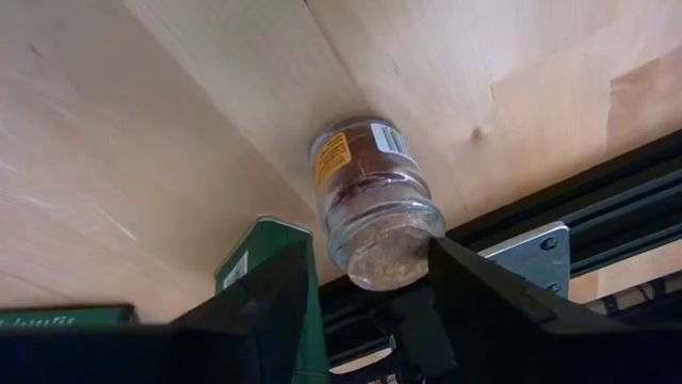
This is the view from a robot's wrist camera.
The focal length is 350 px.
Is the small jar more than 21 millimetres in width?
a) No
b) Yes
b) Yes
Relative to the yellow label @ (333, 159), how far left/right, up/down and forward/back is the small jar @ (379, 214), using the camera's directions?
right by 14 millimetres, down by 19 millimetres, back by 23 millimetres
